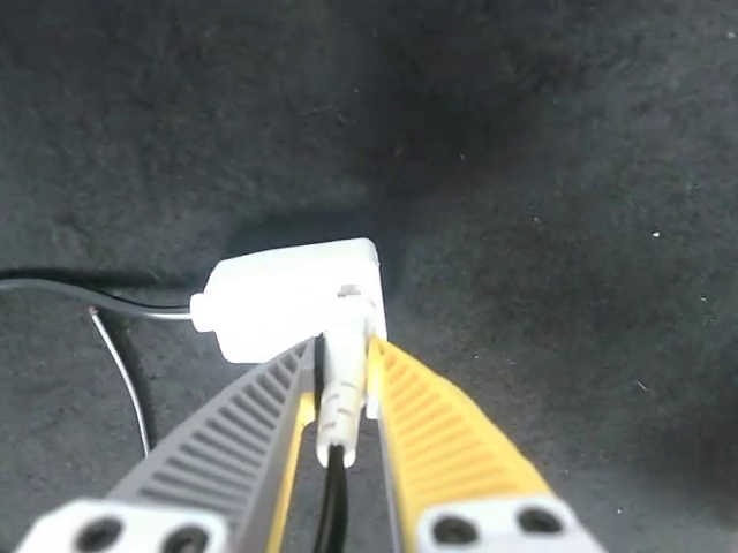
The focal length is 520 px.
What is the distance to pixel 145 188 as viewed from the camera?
15.1cm

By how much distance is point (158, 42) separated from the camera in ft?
0.442

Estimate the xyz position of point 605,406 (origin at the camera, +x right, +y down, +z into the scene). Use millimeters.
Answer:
(87, 47, 183)

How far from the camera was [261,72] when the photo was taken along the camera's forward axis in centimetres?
13.8

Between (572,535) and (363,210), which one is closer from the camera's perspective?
(572,535)

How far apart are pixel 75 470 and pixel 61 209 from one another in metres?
0.105

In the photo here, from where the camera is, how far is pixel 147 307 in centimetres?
16.7

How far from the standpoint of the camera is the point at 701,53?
0.441ft

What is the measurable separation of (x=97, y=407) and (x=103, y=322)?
0.118 feet

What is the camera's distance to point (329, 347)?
0.129m

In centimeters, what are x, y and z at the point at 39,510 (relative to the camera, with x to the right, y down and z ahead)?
(-12.5, 9.5, 20.7)

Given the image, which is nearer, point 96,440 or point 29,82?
point 29,82

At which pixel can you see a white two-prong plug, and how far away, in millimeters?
(337, 398), 118 millimeters

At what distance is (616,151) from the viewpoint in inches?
5.73

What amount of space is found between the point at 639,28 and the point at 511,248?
0.213 feet

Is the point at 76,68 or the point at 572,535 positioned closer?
the point at 572,535

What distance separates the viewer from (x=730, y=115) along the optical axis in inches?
5.55

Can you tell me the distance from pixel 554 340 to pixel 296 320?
0.280ft

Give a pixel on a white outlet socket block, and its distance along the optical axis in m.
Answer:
(278, 302), 0.148 m
